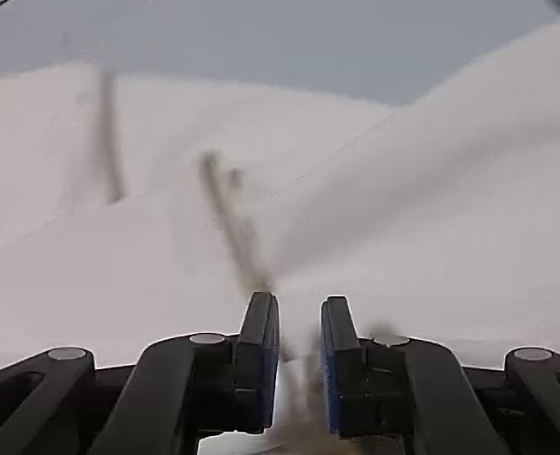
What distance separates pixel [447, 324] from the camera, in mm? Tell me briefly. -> Pixel [447, 324] has a depth from the camera of 196 millimeters.
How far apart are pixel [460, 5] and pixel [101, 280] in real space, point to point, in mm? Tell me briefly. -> distance from pixel [460, 5] to pixel [101, 280] is roughly 184 millimeters
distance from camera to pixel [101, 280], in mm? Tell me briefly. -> Judging by eye, pixel [101, 280] is 244 millimeters from the camera.
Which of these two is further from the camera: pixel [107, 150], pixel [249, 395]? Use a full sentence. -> Of pixel [107, 150] and pixel [249, 395], the one with the larger depth is pixel [107, 150].
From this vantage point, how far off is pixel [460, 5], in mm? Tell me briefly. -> The depth of pixel [460, 5] is 249 millimeters.
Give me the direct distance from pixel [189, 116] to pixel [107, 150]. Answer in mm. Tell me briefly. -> From pixel [189, 116] to pixel [107, 150] it is 43 millimeters.
